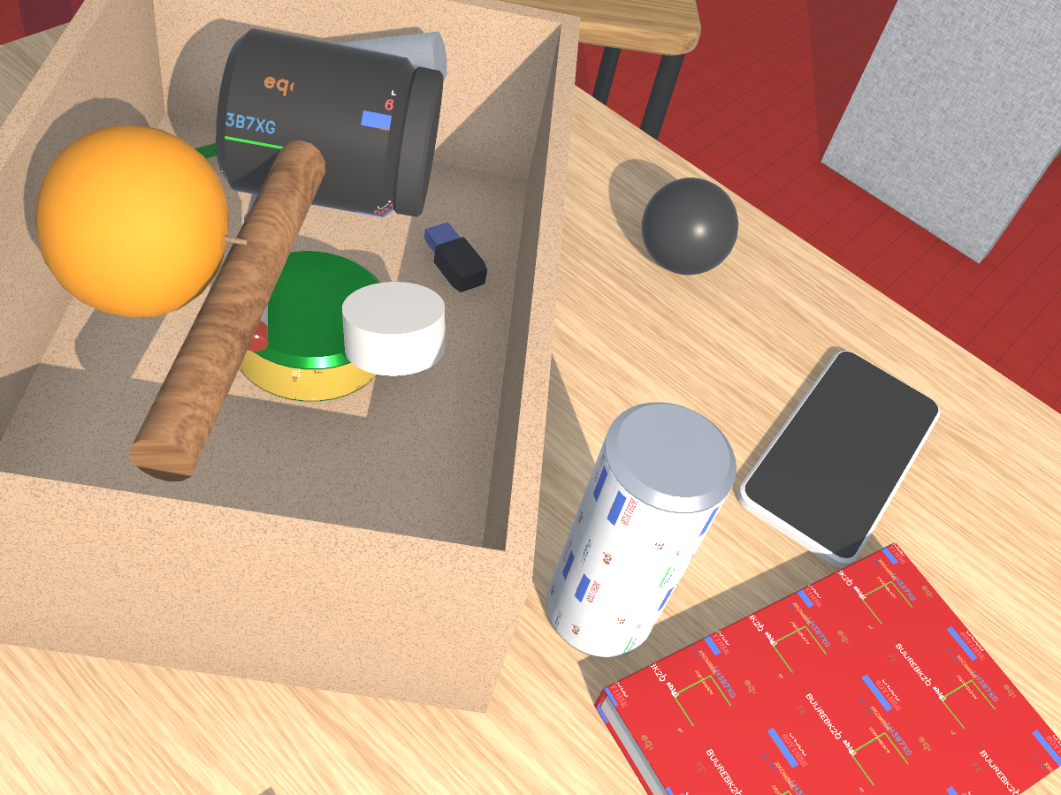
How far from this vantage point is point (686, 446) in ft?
1.363

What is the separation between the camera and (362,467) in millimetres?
541

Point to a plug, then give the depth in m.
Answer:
(455, 258), 0.627 m

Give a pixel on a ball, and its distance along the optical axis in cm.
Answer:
(690, 226), 63.4 cm

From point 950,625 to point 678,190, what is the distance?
290 millimetres

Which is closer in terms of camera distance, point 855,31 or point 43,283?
point 43,283

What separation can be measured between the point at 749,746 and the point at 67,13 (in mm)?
1508

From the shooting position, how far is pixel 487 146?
68.8 cm

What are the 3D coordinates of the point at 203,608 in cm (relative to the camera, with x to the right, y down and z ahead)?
(-12.8, 8.3, 41.7)

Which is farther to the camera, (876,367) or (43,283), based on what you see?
(876,367)

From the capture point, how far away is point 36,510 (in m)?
0.370

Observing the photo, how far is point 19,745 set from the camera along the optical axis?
43.2 centimetres

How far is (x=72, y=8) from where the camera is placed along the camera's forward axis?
5.023 feet

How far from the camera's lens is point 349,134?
530mm

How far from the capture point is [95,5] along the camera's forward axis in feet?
1.810

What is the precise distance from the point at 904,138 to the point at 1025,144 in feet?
0.672

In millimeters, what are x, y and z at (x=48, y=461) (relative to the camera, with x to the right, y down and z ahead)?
(-232, 31, 512)

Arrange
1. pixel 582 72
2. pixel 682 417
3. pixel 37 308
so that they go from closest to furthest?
pixel 682 417 → pixel 37 308 → pixel 582 72

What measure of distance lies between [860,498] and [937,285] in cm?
138.2
